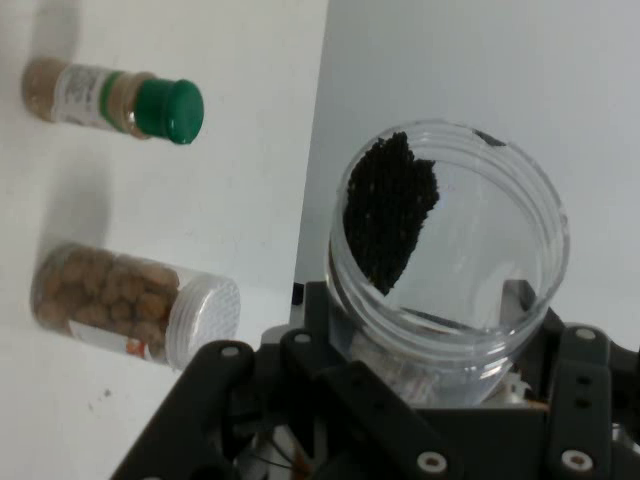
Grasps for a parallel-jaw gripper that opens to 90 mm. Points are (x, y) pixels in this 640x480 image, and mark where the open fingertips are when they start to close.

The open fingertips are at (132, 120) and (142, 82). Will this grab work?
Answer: No

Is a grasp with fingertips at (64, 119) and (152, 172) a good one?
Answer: No

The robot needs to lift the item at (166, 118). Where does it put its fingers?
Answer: [[137, 159], [146, 52]]

